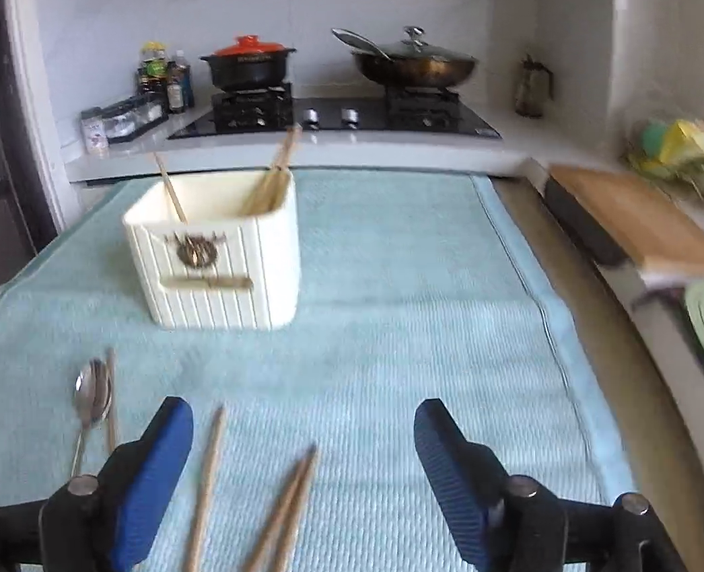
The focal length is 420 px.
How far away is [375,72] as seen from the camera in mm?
881

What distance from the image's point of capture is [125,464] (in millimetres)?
73

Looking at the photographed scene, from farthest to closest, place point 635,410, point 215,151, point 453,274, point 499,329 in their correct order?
point 215,151 > point 453,274 > point 499,329 > point 635,410

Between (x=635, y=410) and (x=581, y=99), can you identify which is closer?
(x=635, y=410)

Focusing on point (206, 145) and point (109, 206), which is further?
point (206, 145)

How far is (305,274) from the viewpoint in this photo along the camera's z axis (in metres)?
0.501

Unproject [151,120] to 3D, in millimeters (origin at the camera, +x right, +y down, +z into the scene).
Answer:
(-555, -476, 1002)

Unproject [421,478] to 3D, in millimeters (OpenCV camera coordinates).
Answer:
(55, 142, 282)

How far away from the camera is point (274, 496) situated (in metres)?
0.267

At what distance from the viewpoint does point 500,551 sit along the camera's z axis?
0.061 metres

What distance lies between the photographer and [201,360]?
37.7 centimetres

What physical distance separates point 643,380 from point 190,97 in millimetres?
1383

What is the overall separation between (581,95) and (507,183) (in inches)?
15.98

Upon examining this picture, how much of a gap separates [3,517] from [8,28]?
3.258ft

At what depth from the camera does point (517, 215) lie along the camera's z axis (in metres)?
0.651

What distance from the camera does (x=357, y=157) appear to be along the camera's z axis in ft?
2.516

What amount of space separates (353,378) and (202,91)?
48.66 inches

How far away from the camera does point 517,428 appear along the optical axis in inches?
12.42

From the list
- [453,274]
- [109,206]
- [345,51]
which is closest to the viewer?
[453,274]

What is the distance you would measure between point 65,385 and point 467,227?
57.0 cm

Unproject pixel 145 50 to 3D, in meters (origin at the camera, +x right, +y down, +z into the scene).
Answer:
(-0.638, -0.766, 1.047)

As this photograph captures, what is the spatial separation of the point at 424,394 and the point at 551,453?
12.5 centimetres

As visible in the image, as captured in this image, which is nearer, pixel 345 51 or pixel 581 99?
pixel 581 99
